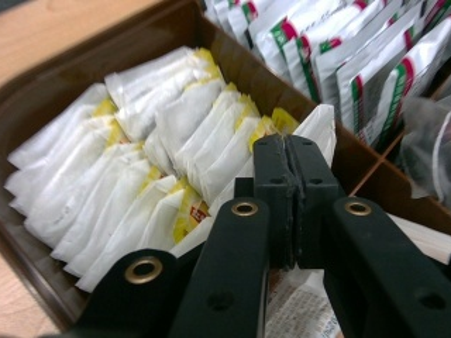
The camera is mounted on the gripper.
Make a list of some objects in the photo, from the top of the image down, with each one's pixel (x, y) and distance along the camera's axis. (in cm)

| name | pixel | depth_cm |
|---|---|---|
| white sachet packet | [293, 23] | 16.1 |
| white sachet packet | [298, 52] | 15.3 |
| white sachet packet | [326, 65] | 14.4 |
| white sachet packet | [360, 82] | 15.1 |
| white sachet packet | [124, 88] | 15.2 |
| white sachet packet | [229, 96] | 16.4 |
| white sachet packet | [137, 117] | 14.8 |
| white sachet packet | [175, 123] | 14.3 |
| white sachet packet | [223, 131] | 15.2 |
| white sachet packet | [50, 138] | 13.2 |
| white sachet packet | [236, 154] | 14.9 |
| white sachet packet | [28, 183] | 12.3 |
| white sachet packet | [124, 193] | 13.2 |
| white sachet packet | [50, 218] | 12.1 |
| white sachet packet | [81, 230] | 12.2 |
| white sachet packet | [126, 238] | 12.5 |

